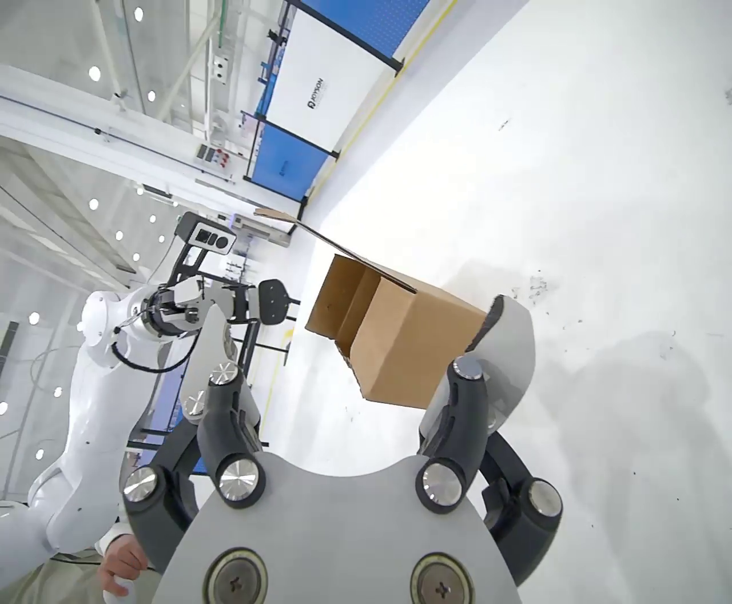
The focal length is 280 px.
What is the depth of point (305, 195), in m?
4.076
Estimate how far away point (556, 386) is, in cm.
14.8
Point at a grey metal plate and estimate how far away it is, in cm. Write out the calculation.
Position in the image: (349, 540)
Opposite edges: (189, 528), (485, 528)
Size in pixels = 485 - 189 = 296 px
True size ~ 5.7 cm
Depth = focal length * true size / size in pixels = 280 * 5.7 / 296 = 5.4 cm
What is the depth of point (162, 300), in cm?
30.0
